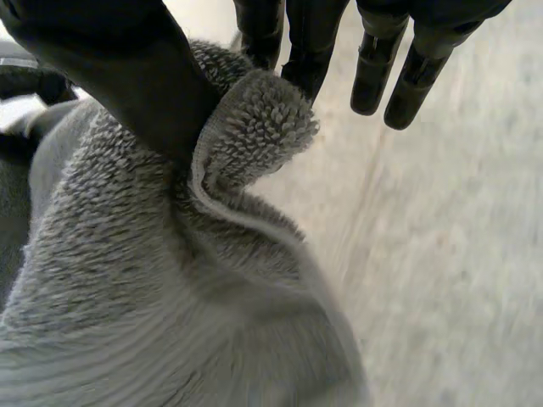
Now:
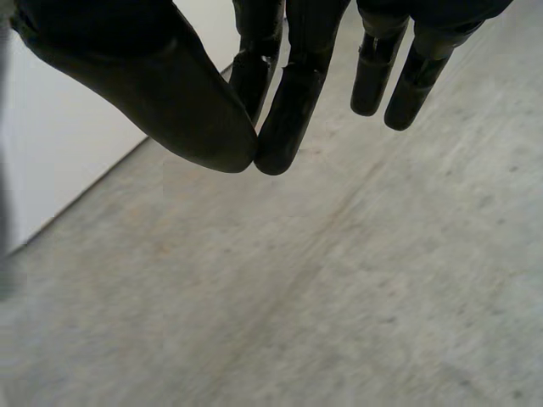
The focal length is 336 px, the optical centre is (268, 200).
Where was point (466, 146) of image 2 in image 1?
[468, 76]
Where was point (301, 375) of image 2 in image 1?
[393, 363]
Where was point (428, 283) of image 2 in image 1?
[487, 224]
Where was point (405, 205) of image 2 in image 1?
[431, 156]
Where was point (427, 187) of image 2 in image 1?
[445, 131]
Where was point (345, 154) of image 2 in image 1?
[350, 130]
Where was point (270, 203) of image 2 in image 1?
[294, 204]
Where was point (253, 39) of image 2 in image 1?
on the gripper
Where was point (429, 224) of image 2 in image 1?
[463, 165]
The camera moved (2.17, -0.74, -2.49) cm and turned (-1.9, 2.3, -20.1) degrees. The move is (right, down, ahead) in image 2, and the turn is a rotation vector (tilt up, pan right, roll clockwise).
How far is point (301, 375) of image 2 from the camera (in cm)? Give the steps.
In image 1: (393, 363)
Lens distortion: small
Corrected for the turn = (393, 363) rotated by (1.9, -2.3, 20.1) degrees = (317, 378)
Shift in x = 317 - 301 = 16 px
Pixels from centre = 317 - 268 = 49 px
Depth = (focal length · move right - pixels from centre · move ahead) / shift = (336 · 2.17 - 49 · (-2.49)) / 16 = (729.12 - (-122.01)) / 16 = 851.13 / 16 = 53.2 cm
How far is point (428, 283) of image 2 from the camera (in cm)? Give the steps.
In image 1: (487, 224)
Lens distortion: small
Corrected for the turn = (487, 224) rotated by (1.9, -2.3, 20.1) degrees = (449, 282)
Shift in x = 449 - 428 = 21 px
Pixels from centre = 449 - 268 = 181 px
Depth = (focal length · move right - pixels from centre · move ahead) / shift = (336 · 2.17 - 181 · (-2.49)) / 21 = (729.12 - (-450.69)) / 21 = 1179.81 / 21 = 56.2 cm
